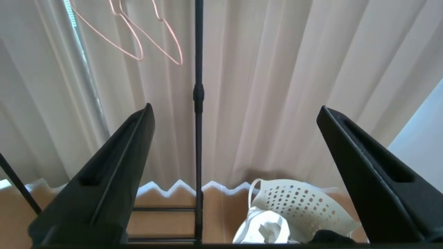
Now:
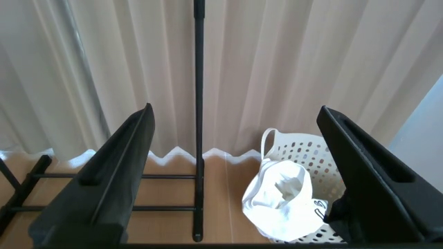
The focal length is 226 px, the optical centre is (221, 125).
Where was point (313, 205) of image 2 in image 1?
out of view
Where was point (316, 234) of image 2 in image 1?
out of view
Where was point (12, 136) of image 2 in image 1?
[37, 174]
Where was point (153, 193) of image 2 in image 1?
[159, 225]
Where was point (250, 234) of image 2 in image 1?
out of view
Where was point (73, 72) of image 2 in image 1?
[93, 132]
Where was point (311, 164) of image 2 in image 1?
[293, 201]
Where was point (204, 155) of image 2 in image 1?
[203, 188]
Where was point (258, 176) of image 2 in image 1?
[245, 222]
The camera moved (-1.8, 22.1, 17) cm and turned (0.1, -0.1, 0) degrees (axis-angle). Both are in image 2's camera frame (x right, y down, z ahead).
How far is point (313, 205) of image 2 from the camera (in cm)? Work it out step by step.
In image 1: out of view, so can't triangulate
Depth by eye ≈ 61.8 cm
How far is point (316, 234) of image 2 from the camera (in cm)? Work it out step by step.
In image 1: out of view, so can't triangulate
Depth by eye ≈ 65.8 cm
